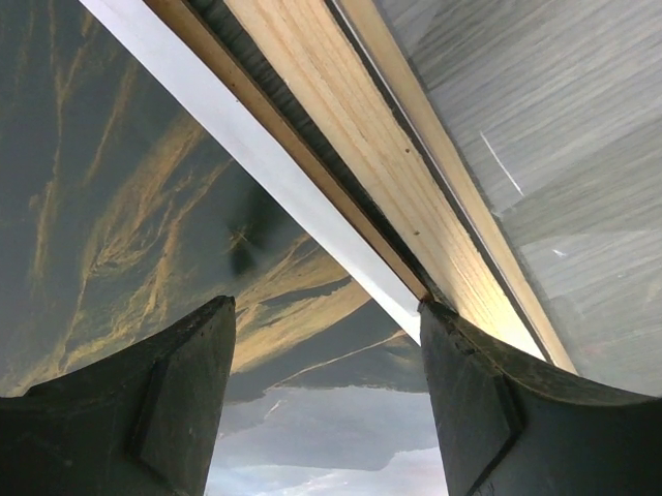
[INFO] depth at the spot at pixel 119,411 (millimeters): 69
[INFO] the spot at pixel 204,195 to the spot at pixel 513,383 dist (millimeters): 95
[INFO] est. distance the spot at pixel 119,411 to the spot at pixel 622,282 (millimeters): 143
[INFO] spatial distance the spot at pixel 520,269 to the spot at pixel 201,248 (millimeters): 102
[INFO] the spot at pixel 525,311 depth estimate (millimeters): 152
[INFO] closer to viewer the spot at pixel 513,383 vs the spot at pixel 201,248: spot at pixel 513,383
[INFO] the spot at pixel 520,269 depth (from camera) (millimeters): 138
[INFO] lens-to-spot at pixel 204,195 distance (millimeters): 130
